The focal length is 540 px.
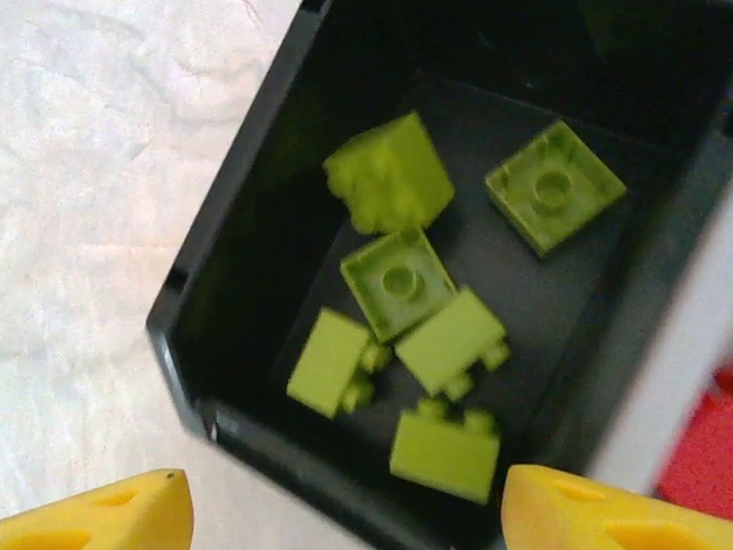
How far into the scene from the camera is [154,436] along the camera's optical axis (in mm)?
236

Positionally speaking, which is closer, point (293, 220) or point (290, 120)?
point (290, 120)

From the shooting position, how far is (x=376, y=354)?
18.5cm

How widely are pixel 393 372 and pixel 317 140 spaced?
0.091 meters

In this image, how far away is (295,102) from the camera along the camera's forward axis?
159mm

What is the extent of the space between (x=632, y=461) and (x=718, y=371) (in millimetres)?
73

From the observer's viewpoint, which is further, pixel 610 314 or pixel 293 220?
pixel 293 220

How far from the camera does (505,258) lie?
0.671 feet

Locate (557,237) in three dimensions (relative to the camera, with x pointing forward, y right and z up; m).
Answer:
(0.179, 0.062, 0.012)

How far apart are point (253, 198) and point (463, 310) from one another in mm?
75

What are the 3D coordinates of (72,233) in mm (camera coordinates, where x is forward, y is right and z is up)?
(266, -150, 21)

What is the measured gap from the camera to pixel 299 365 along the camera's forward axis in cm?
18.7

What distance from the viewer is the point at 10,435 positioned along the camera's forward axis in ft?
0.844

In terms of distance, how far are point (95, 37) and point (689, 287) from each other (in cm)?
29.9

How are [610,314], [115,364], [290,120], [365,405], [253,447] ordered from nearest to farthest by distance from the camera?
[610,314], [290,120], [253,447], [365,405], [115,364]

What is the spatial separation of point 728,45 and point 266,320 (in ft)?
0.517

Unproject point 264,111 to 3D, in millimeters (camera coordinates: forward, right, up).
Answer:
(155, -29, 47)

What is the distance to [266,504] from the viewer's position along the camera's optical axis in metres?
0.217

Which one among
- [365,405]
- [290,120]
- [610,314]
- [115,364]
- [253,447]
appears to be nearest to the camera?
[610,314]

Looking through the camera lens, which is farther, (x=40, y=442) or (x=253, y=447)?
(x=40, y=442)

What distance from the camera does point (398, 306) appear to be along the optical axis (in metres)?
0.191

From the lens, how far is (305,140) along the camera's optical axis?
0.173 metres
